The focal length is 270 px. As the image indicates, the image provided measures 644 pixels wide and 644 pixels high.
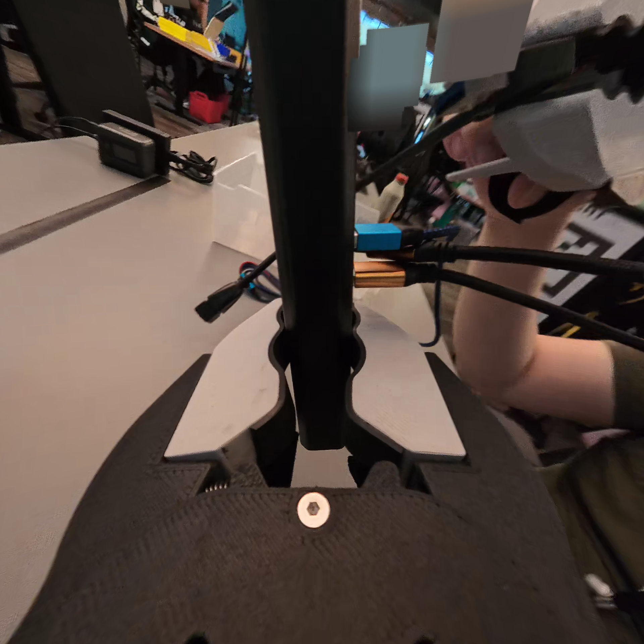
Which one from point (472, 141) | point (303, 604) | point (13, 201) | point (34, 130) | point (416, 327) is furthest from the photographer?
point (34, 130)

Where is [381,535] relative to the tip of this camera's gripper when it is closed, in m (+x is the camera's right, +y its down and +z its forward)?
(0.011, 0.046, -0.097)

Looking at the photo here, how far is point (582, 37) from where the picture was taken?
6.7 cm

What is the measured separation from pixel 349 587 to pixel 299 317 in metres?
0.065

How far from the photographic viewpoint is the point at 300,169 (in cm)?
6.7

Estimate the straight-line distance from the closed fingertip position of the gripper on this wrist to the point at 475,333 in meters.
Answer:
0.230

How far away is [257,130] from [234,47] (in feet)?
14.370

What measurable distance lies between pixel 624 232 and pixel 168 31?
14.905ft

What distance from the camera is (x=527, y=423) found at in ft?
5.324

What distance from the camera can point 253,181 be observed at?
0.550 metres

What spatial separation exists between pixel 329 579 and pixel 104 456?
213mm

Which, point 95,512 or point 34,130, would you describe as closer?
point 95,512

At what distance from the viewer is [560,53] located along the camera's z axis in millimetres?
64

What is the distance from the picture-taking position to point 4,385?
0.626 feet

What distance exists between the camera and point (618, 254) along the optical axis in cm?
56.5

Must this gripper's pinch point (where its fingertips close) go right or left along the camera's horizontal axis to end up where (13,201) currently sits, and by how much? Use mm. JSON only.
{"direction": "left", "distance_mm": 367}

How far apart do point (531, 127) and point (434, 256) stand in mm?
41

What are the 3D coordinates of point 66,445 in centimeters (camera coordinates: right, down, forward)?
(-17.1, 8.2, 18.1)

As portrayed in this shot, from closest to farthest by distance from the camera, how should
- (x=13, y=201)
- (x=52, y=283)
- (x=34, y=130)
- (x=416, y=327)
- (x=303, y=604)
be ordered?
(x=303, y=604) → (x=52, y=283) → (x=13, y=201) → (x=416, y=327) → (x=34, y=130)

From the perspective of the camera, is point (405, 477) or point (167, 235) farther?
point (167, 235)

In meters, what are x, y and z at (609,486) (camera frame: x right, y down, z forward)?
(0.328, 0.188, 0.309)

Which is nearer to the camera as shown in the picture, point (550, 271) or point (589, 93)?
point (589, 93)

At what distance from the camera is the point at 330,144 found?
0.212ft

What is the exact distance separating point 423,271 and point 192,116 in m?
4.937

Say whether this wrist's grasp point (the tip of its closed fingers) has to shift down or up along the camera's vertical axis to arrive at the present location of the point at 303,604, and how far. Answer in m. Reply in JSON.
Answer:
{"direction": "down", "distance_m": 0.051}

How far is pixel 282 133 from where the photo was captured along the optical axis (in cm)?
6.3

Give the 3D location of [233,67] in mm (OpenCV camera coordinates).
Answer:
(-1199, -3459, 3678)
